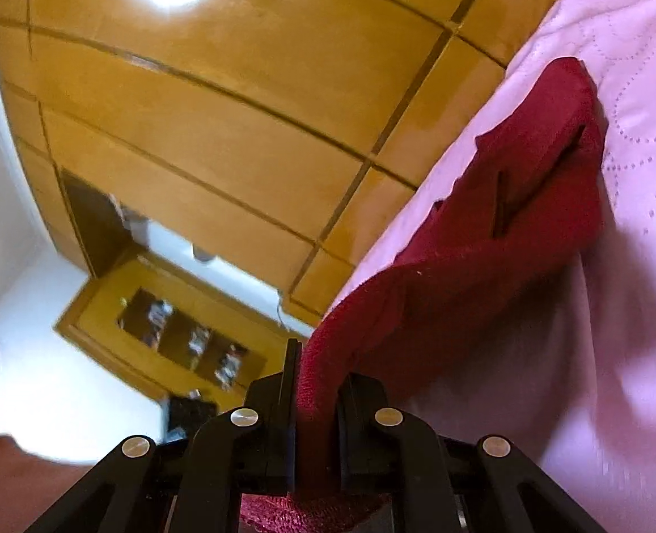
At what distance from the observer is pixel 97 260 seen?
2.29 meters

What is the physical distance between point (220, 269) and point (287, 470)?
2.69 metres

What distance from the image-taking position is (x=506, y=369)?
207mm

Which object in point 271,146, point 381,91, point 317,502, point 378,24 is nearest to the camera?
point 317,502

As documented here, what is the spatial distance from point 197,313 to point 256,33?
7.854ft

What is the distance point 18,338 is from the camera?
194.6 cm

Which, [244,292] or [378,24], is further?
[244,292]

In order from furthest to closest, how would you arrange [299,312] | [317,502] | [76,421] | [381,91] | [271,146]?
[76,421] → [299,312] → [271,146] → [381,91] → [317,502]

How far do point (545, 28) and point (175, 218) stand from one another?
1338 millimetres

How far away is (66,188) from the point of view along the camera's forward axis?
153.7cm

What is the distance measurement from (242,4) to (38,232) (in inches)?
110.01

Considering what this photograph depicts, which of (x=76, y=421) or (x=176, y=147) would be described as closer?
(x=176, y=147)

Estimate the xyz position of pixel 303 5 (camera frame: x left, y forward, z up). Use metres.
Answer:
(0.044, 0.574, 0.535)

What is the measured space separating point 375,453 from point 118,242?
2.97 m

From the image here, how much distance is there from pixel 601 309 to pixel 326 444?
0.18 metres

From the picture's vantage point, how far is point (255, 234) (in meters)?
1.20

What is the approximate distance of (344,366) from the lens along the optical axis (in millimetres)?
103

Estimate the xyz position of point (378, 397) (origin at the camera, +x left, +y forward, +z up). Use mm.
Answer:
(-14, 93, -36)

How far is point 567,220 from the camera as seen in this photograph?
0.20 m

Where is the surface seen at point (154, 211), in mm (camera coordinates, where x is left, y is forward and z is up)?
(716, 1316, 227)

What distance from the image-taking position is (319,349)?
10.4 cm

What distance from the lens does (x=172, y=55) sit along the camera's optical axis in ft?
2.43

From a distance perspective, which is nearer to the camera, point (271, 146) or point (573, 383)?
point (573, 383)
